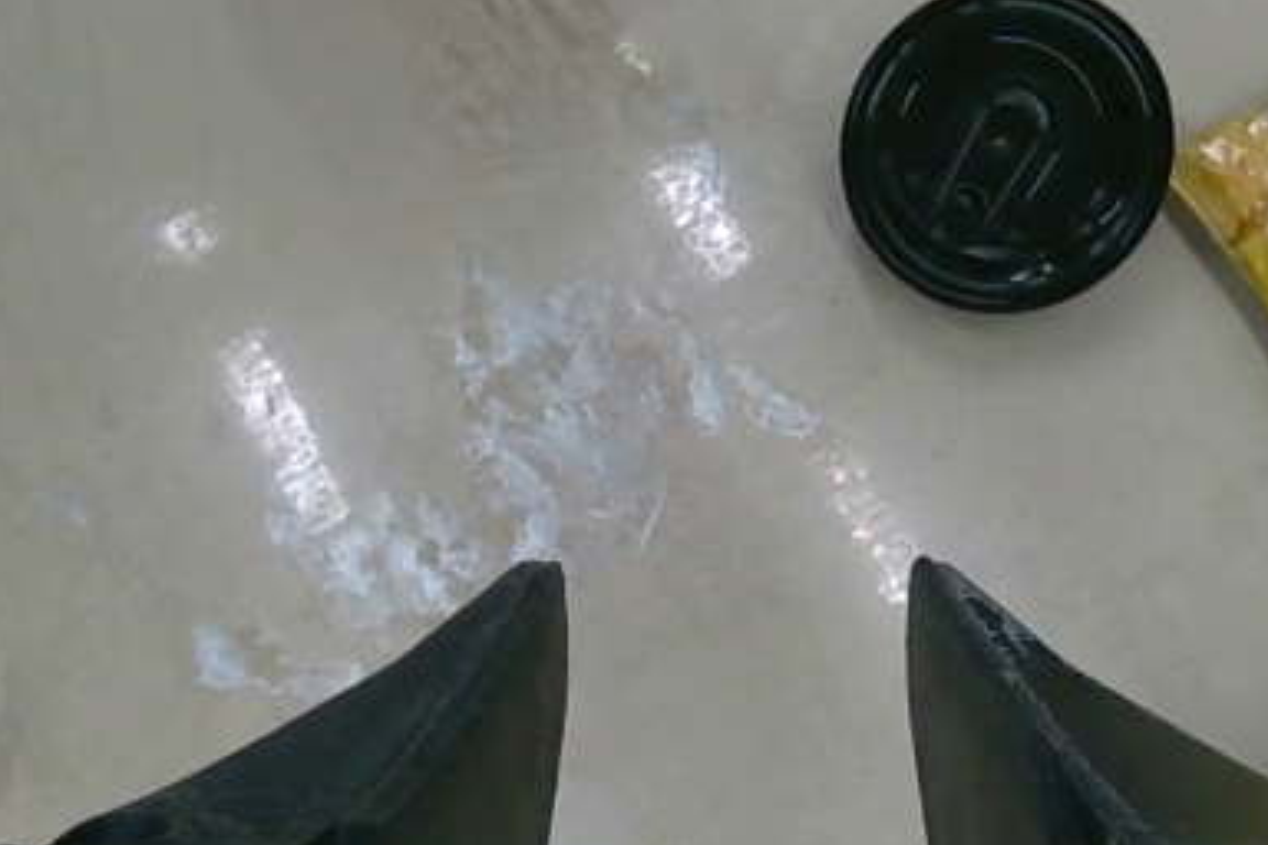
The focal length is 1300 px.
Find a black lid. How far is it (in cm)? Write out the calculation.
Position in the image: (1008, 123)
Endpoints: (843, 146), (1170, 146)
Apparent span = 1170 - 843 = 327 px
Real span ~ 8.9 cm
Depth = focal length * real span / apparent span = 1300 * 8.9 / 327 = 35.4 cm
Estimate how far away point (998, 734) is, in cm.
9.7
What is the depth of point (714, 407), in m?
0.40
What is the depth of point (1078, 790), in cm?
8.2
